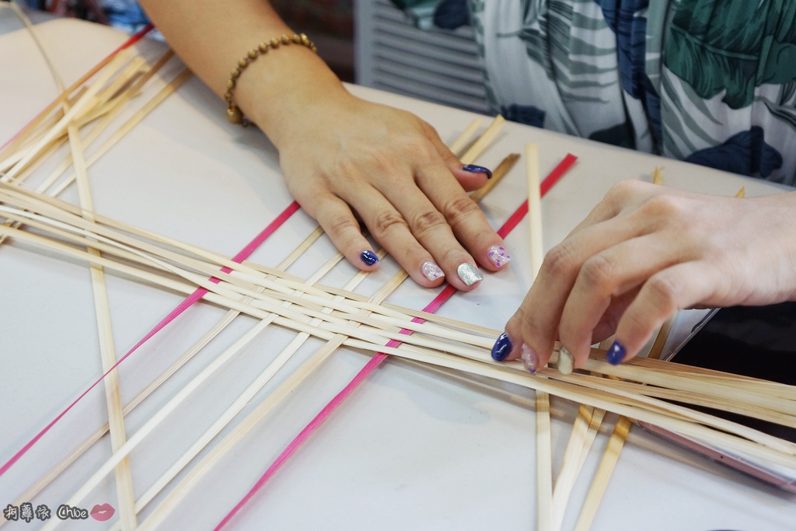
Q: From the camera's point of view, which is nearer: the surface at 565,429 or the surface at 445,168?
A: The surface at 565,429
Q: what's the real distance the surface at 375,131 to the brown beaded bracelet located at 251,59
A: Roughly 9.1 cm
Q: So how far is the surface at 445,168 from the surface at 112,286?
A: Roughly 16.8 cm
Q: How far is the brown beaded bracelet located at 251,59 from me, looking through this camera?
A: Roughly 53.9 cm
